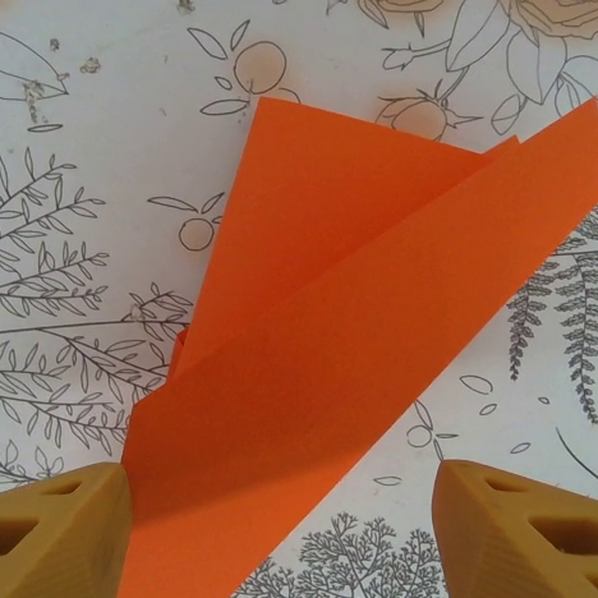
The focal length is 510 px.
sideways move needed to align with the paper at (237, 447)? Use a full sentence.
Answer:
For the fingers to line up with the paper at (237, 447), the hand should shift 0.01 m to the left.
In gripper-forward terms, how far away is the paper at (237, 447) from the tips? Use a full sentence.
Answer:
For the fingertips to be even with the paper at (237, 447), the arm must advance 0.01 m.
